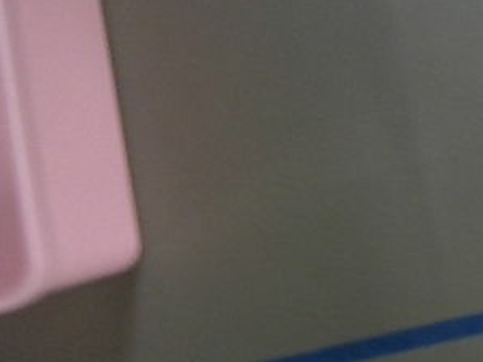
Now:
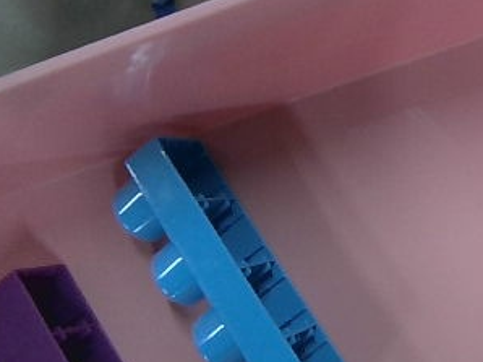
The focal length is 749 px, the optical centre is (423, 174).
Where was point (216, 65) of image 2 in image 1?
out of view
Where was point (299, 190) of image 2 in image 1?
out of view
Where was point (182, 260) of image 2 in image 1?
out of view
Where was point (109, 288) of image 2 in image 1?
out of view
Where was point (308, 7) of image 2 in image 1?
out of view
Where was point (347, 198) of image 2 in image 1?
out of view
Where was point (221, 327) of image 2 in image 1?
out of view
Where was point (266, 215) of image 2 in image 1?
out of view
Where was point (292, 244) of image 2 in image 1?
out of view
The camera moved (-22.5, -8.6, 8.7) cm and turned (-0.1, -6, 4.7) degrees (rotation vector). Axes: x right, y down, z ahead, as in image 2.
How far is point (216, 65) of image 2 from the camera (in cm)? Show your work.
Same point in image 1: out of view, so can't triangulate
Depth ≈ 26.4 cm
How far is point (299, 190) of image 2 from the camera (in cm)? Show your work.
Same point in image 1: out of view, so can't triangulate
Depth ≈ 32.3 cm
